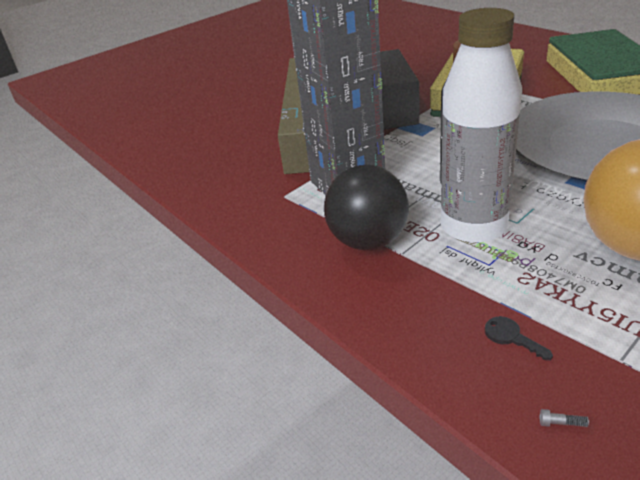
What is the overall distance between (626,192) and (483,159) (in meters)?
0.081

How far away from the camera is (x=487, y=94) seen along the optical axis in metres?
0.342

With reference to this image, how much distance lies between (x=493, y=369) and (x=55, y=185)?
2016mm

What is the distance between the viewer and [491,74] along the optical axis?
338 mm

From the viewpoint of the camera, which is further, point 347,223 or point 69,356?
point 69,356

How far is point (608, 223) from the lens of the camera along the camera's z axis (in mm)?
349

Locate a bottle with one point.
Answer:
[480, 128]

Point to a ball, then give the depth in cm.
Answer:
[366, 207], 37.0 cm

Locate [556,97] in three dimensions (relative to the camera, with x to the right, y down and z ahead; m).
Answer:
(0.210, -0.126, 0.530)

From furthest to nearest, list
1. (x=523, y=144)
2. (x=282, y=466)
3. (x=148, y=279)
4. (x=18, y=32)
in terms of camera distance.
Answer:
(x=18, y=32), (x=148, y=279), (x=282, y=466), (x=523, y=144)

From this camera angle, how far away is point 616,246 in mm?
355

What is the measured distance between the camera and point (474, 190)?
14.91 inches

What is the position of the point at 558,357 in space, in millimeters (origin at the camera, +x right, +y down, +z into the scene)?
(127, 63, 319)

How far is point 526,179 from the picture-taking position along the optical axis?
457mm

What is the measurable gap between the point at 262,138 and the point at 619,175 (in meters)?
0.320

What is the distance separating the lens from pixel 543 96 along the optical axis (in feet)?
1.870

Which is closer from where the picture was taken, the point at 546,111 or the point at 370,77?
the point at 370,77

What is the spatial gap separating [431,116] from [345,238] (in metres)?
0.225

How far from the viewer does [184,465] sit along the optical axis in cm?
112.3
